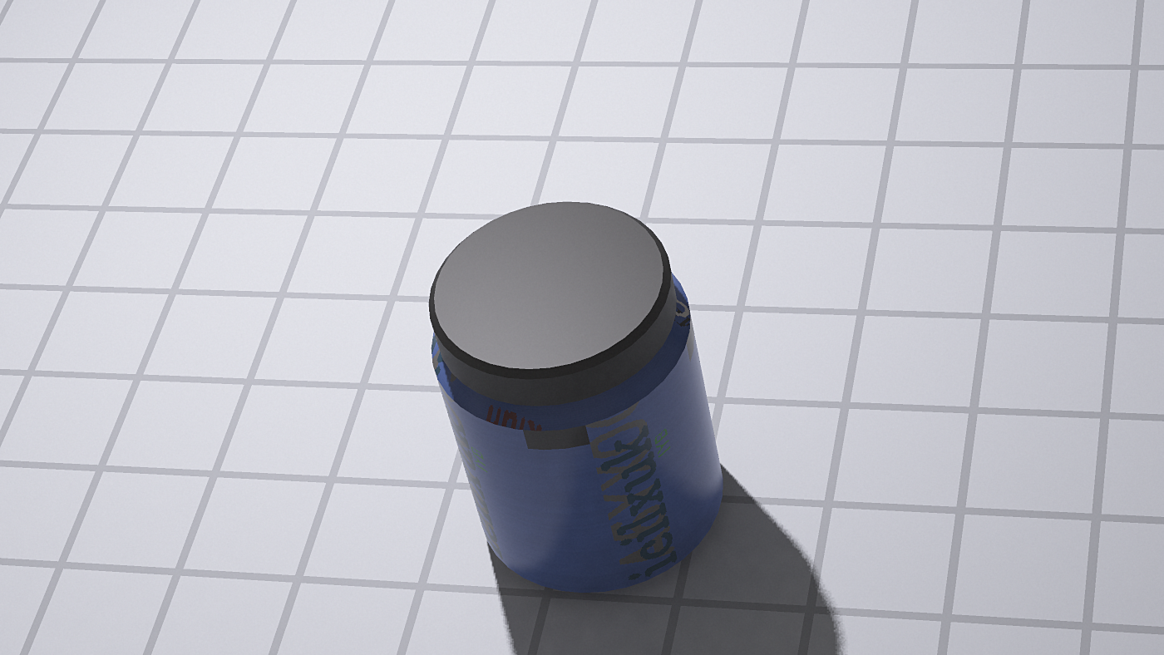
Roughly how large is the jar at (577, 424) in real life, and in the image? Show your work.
Physical span ~ 11.6 cm
Opposite edges: (534, 205), (611, 590)
Apparent span = sqrt((611 - 534)**2 + (590 - 205)**2) = 393 px
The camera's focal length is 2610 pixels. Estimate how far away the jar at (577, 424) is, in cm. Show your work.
Depth = focal length * physical span / apparent span = 2610 * 11.6 / 393 = 77.0 cm
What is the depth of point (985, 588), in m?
0.757
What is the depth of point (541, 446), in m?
0.726
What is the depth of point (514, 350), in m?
0.716
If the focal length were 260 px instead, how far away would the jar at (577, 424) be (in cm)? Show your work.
Depth = focal length * physical span / apparent span = 260 * 11.6 / 393 = 7.7 cm
